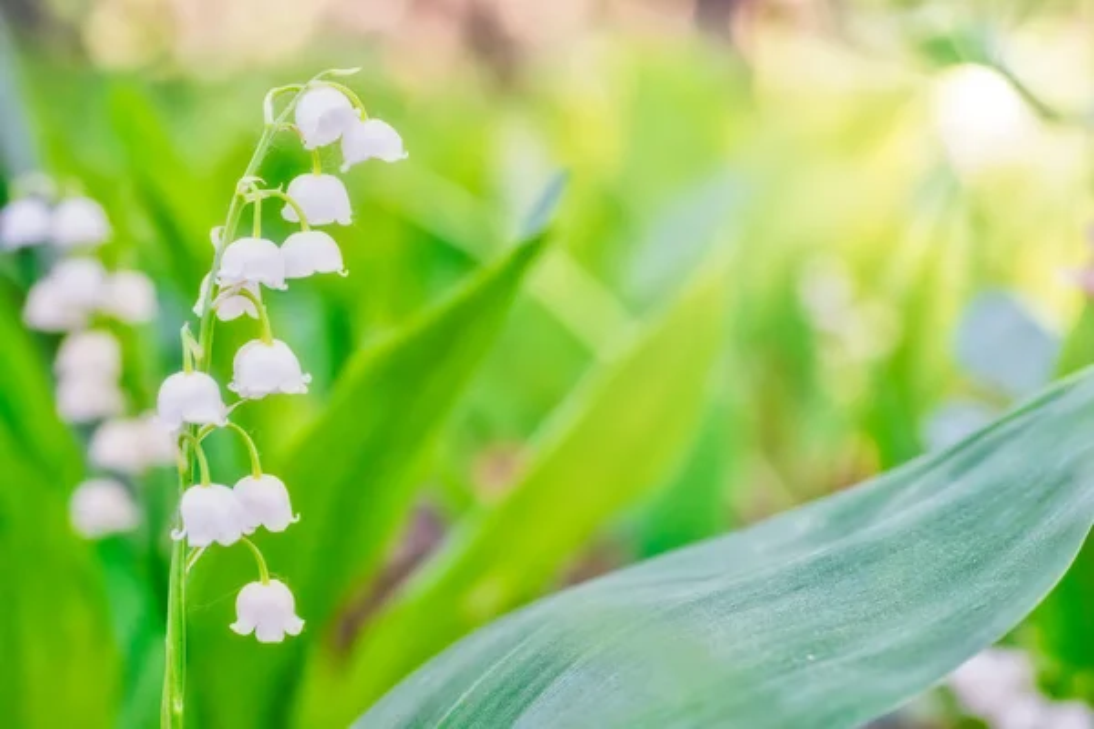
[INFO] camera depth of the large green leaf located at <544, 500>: 0.294 metres.
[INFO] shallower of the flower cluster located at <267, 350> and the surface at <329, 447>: The flower cluster located at <267, 350>.
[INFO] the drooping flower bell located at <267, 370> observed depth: 0.174 metres.
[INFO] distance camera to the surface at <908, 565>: 0.181 metres.
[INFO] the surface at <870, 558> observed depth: 0.183 metres.
